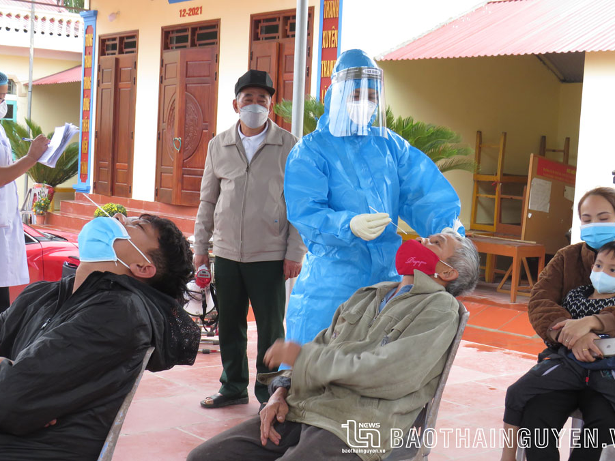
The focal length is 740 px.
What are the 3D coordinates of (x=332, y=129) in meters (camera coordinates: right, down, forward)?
(0.10, -0.39, 2.88)

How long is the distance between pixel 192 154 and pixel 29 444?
8.56 metres

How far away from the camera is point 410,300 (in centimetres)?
225

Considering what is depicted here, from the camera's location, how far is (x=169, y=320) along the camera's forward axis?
6.96ft

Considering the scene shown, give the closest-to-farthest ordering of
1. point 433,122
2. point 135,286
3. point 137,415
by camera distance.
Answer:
point 135,286
point 137,415
point 433,122

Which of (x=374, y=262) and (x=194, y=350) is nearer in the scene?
(x=194, y=350)

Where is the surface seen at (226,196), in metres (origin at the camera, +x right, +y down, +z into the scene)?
(-0.40, -0.17, 3.68)

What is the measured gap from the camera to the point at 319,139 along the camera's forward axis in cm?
289

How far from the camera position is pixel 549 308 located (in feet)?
9.19

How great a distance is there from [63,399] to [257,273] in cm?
180

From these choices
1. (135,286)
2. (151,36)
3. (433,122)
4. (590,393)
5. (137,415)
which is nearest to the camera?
(135,286)

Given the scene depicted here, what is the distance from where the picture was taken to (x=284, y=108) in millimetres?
7149

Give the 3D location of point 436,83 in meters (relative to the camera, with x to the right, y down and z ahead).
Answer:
(1.49, -1.70, 8.56)

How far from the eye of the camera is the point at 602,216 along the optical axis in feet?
9.26

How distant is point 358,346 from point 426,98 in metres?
6.65

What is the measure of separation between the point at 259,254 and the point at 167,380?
3.62ft

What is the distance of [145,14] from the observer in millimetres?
10904

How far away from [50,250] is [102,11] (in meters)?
7.47

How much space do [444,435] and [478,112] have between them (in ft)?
20.5

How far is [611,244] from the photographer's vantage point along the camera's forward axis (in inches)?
107

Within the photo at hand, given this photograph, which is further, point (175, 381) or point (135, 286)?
point (175, 381)

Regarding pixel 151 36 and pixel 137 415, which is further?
pixel 151 36

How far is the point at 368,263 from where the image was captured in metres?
2.79
